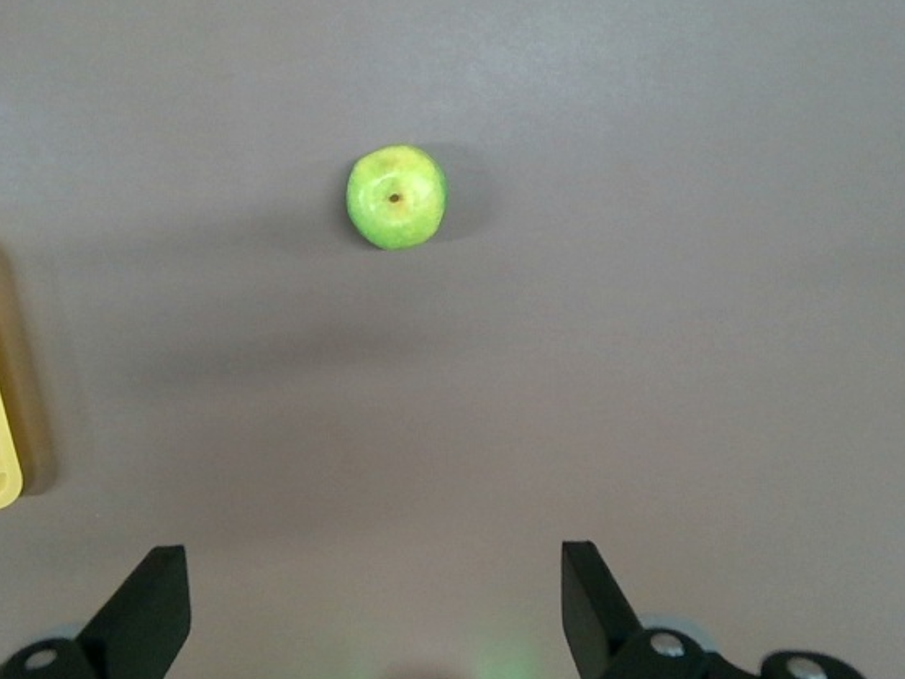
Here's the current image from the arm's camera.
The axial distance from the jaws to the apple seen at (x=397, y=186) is 33 cm.
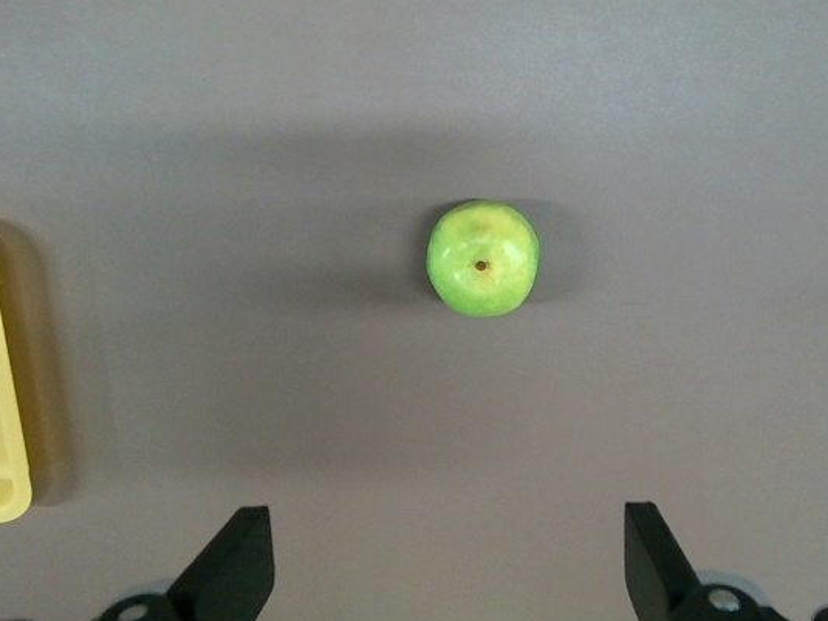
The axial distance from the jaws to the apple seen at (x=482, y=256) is 24 cm.
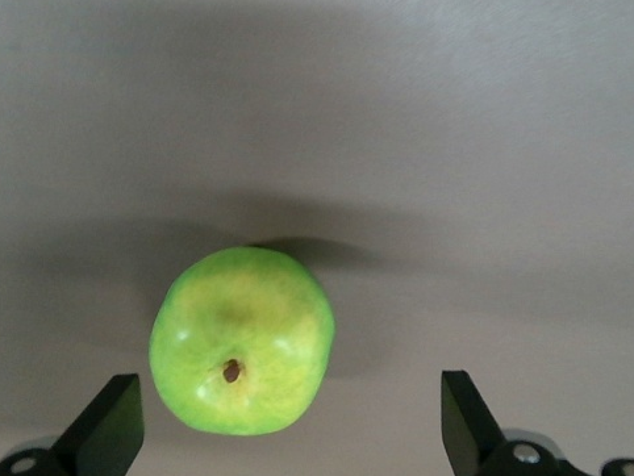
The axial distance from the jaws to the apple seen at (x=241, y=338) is 4 cm.
